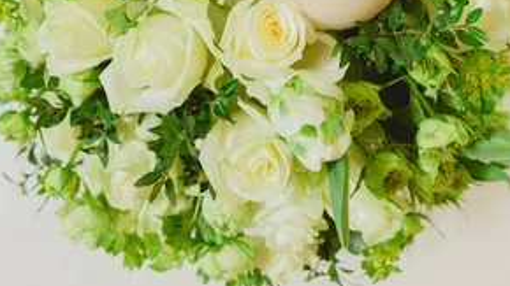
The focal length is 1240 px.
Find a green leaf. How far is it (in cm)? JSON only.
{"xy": [340, 197], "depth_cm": 74.3}
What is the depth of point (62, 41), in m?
0.74
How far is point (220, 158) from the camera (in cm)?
74.7
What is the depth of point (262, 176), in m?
0.74
